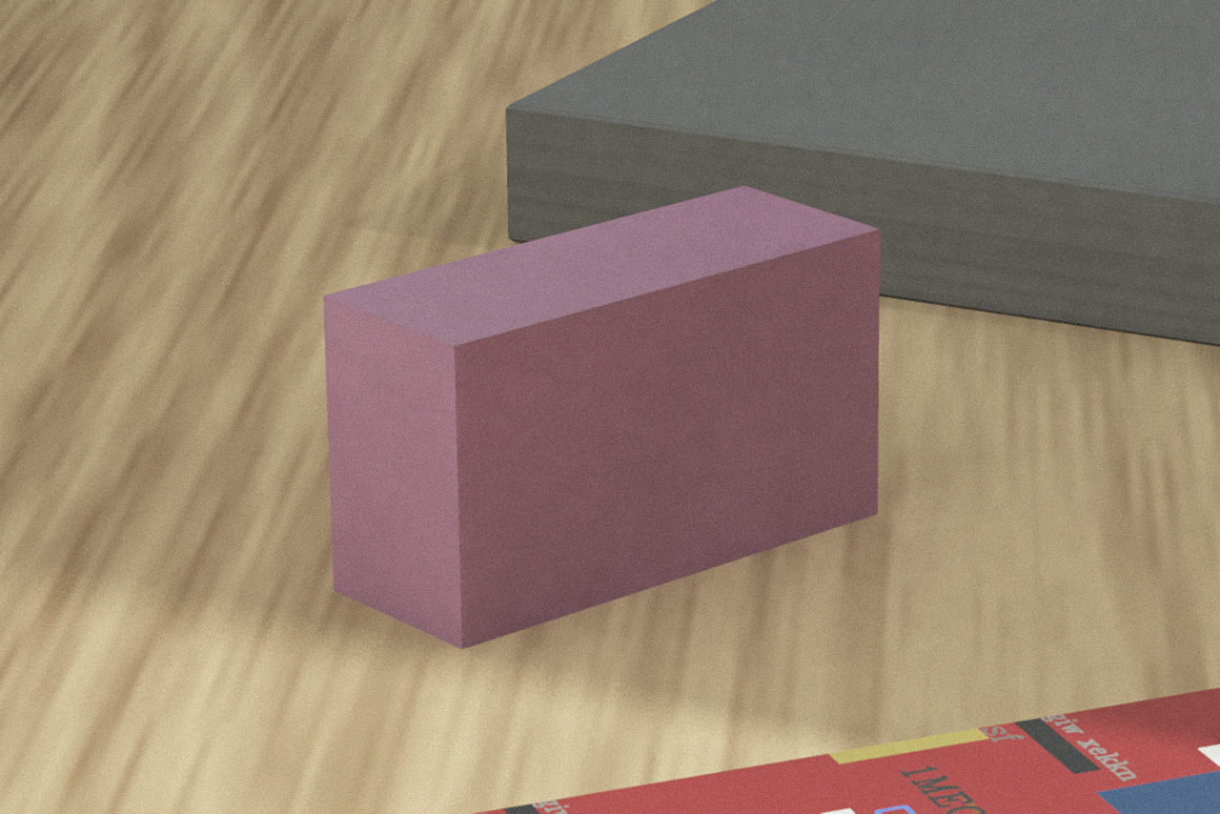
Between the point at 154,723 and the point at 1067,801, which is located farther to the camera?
the point at 154,723

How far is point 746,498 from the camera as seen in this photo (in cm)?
71.9

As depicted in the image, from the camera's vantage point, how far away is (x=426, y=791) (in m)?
0.639

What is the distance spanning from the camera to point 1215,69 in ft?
2.910

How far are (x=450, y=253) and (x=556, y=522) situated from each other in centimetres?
18.7

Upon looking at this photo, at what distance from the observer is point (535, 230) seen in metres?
0.875

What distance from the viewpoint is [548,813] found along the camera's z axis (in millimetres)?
606

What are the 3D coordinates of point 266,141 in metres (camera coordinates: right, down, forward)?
(-0.071, -0.055, 0.947)

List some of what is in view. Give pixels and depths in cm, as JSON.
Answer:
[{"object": "block", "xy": [600, 411], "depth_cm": 69.4}]

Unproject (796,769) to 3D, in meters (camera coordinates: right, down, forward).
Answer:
(0.025, 0.049, 0.618)

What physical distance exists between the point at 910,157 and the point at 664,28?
103 millimetres

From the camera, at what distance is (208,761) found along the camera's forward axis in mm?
650

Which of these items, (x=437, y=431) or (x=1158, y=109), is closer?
(x=437, y=431)

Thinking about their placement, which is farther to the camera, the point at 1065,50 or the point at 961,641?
the point at 1065,50

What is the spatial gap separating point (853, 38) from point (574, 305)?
0.237 m

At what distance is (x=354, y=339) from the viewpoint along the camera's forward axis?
0.691 m

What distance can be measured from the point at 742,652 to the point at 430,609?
0.048 m

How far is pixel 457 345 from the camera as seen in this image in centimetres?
67.2
